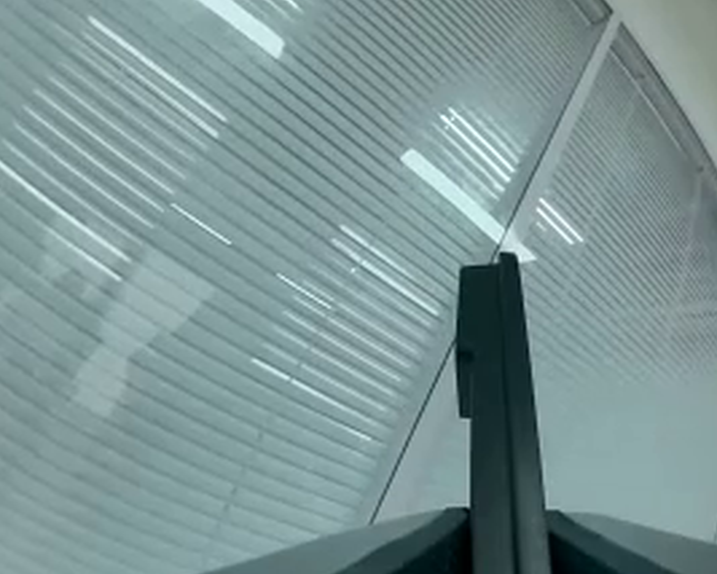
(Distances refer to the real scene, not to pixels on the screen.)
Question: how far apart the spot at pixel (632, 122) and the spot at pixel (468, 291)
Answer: About 94.4cm.

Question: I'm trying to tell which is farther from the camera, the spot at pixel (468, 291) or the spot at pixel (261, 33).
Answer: The spot at pixel (261, 33).

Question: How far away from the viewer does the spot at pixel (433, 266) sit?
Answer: About 55.6cm.

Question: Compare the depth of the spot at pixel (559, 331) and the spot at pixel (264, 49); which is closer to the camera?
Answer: The spot at pixel (264, 49).

